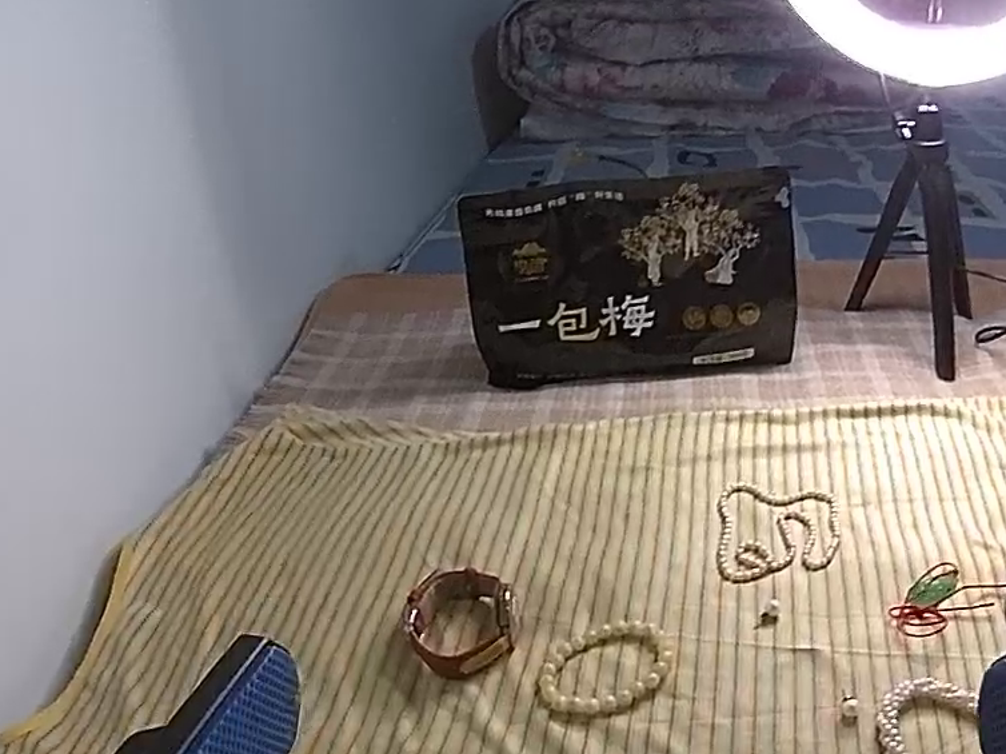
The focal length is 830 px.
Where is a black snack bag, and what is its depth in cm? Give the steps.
Pixel: (635, 278)
Opposite edges: (468, 292), (795, 264)
Span in the image = sqrt((795 - 468)^2 + (292 - 264)^2) = 328 px
Physical span: about 23.8 cm
Depth = focal length * physical span / span in the image = 830 * 23.8 / 328 = 60.2 cm
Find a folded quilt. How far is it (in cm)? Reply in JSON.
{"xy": [642, 35], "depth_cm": 123.3}
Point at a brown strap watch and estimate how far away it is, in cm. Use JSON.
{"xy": [464, 625], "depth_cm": 41.0}
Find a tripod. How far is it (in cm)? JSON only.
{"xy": [930, 179], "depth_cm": 57.5}
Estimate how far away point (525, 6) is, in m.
1.184
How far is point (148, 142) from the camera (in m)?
0.480
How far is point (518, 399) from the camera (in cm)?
60.1
